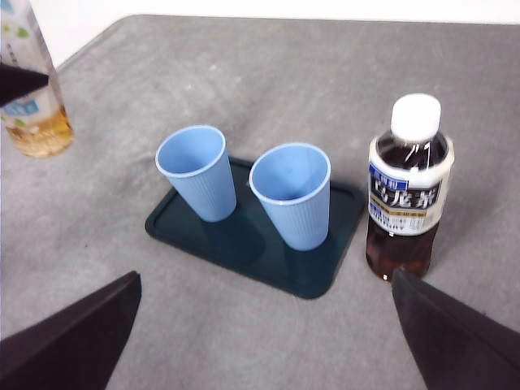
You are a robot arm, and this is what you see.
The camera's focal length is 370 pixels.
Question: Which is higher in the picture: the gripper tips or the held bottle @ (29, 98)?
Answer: The held bottle @ (29, 98) is higher in the picture.

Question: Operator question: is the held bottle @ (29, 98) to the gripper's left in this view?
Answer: Yes.

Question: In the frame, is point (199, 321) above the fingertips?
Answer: No.

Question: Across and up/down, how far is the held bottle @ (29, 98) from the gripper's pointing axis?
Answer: The gripper should go 187 mm left and 37 mm up.

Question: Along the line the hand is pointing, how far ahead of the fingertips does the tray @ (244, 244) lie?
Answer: 291 mm or so.

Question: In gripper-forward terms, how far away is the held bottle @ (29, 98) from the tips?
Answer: 193 mm or so.

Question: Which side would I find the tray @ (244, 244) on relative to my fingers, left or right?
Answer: My answer: left.

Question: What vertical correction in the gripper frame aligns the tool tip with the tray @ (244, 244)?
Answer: The gripper's vertical error to the tray @ (244, 244), expressed in its own frame, is 148 mm down.

